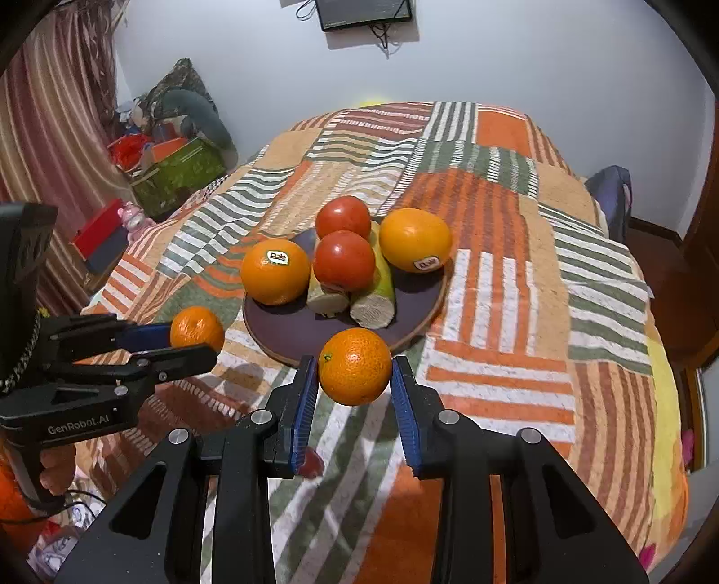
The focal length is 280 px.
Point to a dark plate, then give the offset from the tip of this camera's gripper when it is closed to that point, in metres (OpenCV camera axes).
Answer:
(279,333), offset (-0.064, -0.006, 0.106)

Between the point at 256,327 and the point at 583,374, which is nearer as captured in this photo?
the point at 583,374

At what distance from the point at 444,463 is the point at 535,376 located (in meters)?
0.151

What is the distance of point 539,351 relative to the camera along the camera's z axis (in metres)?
0.181

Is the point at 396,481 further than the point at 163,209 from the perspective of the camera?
No

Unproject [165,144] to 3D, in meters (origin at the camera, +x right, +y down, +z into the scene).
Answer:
(-1.002, -0.822, 1.070)

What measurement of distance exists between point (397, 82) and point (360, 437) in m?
1.349

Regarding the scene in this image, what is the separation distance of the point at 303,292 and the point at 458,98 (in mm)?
1240

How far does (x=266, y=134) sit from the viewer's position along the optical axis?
1.324m

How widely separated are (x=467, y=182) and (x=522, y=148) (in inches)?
7.84

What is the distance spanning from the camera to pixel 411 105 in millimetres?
525

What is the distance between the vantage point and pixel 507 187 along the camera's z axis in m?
0.345

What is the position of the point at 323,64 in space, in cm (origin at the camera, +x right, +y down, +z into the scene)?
(-13.5, -109.9, 95.9)

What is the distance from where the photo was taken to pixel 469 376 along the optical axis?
180mm

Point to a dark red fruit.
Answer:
[310, 465]

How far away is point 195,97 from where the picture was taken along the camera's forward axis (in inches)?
41.66

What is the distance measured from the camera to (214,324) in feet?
0.515

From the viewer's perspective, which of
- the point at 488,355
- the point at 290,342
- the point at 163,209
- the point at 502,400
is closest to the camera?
the point at 502,400

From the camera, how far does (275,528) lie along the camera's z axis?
4.58 inches
